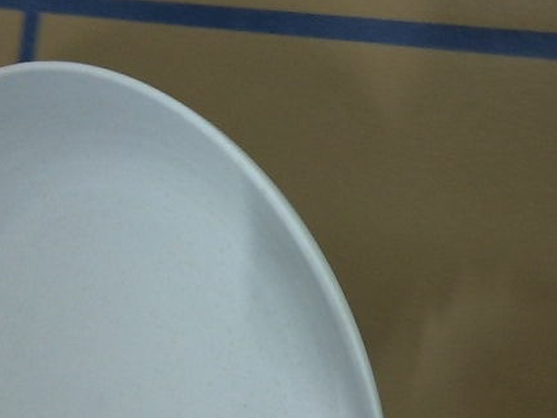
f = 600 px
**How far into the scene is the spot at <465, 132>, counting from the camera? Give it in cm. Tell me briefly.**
Estimated at 23 cm.

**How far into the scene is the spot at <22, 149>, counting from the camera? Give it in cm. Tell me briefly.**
Estimated at 21 cm.

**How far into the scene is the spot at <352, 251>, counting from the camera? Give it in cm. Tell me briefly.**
Estimated at 25 cm.

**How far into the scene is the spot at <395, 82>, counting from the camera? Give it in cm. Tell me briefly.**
Estimated at 24 cm.

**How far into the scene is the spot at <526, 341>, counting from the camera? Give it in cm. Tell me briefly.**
Estimated at 22 cm.

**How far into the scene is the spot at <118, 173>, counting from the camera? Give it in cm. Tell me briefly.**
Estimated at 20 cm.

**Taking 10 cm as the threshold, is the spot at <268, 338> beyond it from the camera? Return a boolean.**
True

